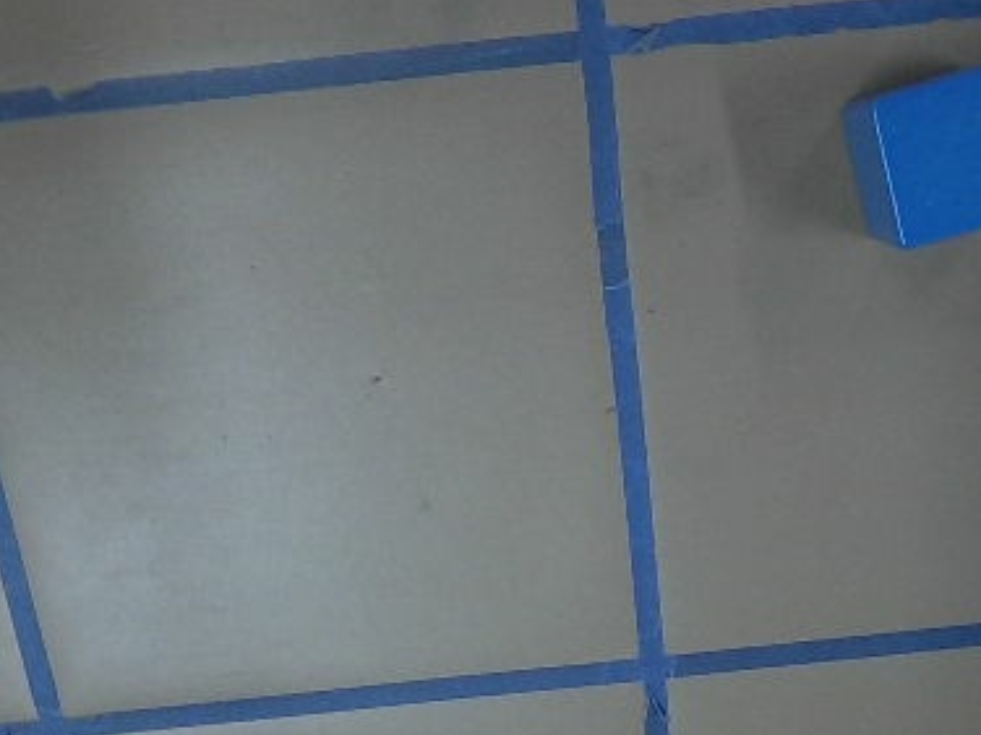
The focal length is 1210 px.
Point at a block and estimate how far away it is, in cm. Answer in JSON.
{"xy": [943, 147], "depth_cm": 39.1}
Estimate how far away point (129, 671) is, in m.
0.489
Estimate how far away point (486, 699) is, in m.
0.498
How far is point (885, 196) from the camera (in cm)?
40.3
